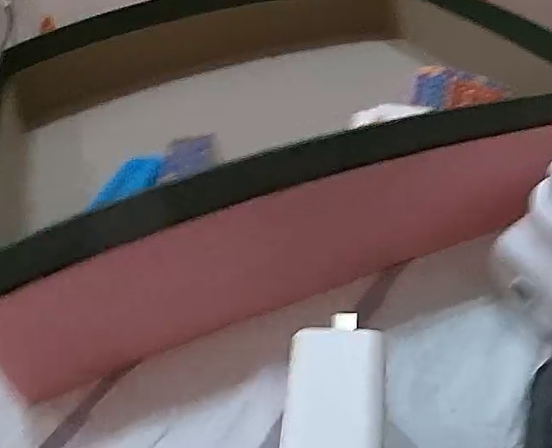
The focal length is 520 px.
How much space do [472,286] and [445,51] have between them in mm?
207

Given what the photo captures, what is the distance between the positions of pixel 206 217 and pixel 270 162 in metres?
0.02

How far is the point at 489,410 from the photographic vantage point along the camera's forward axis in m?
0.14

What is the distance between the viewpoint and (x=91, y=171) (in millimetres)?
255

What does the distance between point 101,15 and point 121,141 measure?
100 millimetres

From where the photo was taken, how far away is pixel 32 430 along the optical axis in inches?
5.65

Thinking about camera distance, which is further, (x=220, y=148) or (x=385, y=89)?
(x=385, y=89)

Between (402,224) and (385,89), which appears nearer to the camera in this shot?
(402,224)

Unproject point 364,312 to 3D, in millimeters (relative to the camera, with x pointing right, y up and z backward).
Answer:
(30, -29, -169)

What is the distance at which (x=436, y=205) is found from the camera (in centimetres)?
17.6

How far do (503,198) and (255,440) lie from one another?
0.13 metres

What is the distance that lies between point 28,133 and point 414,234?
0.25 m

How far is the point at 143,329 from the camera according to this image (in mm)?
156

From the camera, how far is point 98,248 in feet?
0.44

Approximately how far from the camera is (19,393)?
0.15 m

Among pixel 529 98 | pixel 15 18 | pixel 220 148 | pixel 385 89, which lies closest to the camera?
pixel 529 98

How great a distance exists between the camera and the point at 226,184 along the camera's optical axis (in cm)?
14.1

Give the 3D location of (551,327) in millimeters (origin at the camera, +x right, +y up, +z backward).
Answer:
(92, -31, -153)

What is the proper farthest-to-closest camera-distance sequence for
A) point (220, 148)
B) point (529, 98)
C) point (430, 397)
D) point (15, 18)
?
1. point (15, 18)
2. point (220, 148)
3. point (529, 98)
4. point (430, 397)

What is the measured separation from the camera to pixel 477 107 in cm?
15.9

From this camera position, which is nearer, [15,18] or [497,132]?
[497,132]

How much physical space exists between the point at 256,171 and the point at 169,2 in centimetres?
23.0

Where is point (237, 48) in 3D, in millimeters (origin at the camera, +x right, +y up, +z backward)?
(-28, 124, -347)
